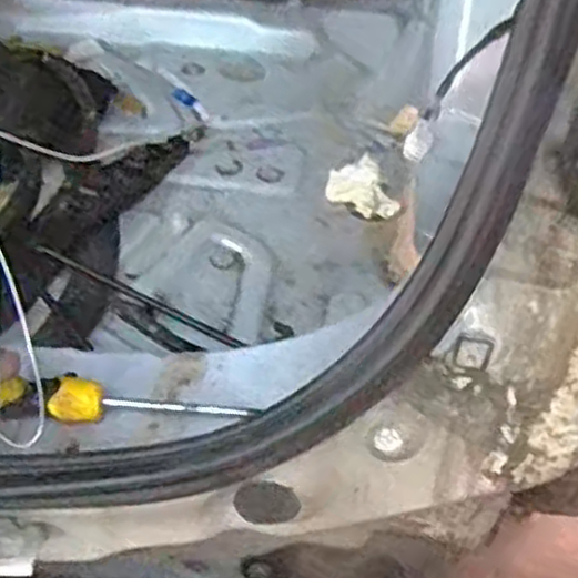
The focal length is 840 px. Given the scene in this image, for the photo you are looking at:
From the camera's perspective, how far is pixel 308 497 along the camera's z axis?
48.5cm

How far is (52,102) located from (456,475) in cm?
72.5

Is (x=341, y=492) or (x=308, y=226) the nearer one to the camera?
(x=341, y=492)

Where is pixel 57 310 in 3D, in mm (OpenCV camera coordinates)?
(-222, 21, 797)

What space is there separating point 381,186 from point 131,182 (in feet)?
0.925

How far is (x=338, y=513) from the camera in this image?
498 millimetres

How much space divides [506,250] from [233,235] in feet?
1.677

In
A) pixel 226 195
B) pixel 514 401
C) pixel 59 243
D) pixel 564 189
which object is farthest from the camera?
pixel 226 195

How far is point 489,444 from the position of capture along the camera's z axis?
49.3 centimetres

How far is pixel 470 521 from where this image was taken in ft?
1.949

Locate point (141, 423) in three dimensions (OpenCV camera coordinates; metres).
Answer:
(-0.086, 0.078, 0.481)

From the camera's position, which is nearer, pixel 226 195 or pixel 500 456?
pixel 500 456

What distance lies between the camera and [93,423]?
18.66 inches

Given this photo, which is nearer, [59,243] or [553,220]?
[553,220]

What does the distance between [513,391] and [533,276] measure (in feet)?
0.226

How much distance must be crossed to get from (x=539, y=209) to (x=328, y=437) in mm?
161

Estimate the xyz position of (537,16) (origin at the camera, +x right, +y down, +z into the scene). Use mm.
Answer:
(107, -117, 387)

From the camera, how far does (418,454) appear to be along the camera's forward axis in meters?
0.489

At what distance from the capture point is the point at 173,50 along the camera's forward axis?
4.185 ft

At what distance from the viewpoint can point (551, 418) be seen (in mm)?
488

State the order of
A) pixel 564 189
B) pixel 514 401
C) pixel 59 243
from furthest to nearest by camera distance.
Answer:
1. pixel 59 243
2. pixel 514 401
3. pixel 564 189

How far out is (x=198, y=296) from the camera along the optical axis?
85.4cm
